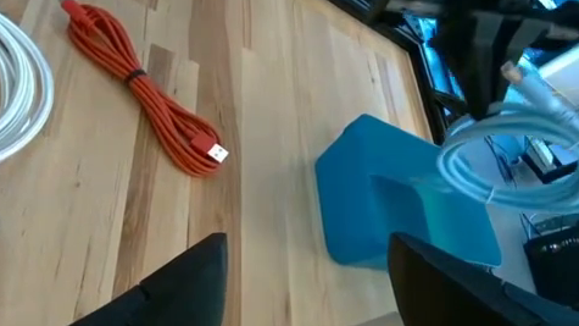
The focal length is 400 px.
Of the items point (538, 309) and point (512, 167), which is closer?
point (538, 309)

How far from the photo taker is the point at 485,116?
0.958 feet

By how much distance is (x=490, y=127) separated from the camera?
0.289 m

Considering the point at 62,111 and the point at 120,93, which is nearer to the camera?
the point at 62,111

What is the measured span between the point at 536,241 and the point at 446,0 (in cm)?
286.7

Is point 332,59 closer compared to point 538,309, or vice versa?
point 538,309

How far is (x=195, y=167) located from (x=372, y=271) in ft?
0.629

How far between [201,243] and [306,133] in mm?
306

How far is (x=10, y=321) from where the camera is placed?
186 mm

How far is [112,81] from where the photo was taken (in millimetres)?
286

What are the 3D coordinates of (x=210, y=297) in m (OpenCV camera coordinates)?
(-0.017, 0.029, 0.085)

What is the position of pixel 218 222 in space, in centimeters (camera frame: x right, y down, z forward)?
(-5.2, 4.4, 28.7)

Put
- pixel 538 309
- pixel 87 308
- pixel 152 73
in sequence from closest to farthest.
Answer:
pixel 538 309 < pixel 87 308 < pixel 152 73

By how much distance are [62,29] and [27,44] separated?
42mm

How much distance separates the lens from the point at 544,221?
289.0 cm

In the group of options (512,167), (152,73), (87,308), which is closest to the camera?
(87,308)

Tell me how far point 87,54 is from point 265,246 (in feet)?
0.628

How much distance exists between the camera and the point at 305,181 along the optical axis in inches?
14.35

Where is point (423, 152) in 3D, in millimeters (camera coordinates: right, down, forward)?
(137, -11, 409)

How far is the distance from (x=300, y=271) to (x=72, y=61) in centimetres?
22.8

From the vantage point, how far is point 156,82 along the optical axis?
1.016 feet

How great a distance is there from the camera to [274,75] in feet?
1.341

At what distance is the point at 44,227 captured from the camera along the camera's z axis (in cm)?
21.5
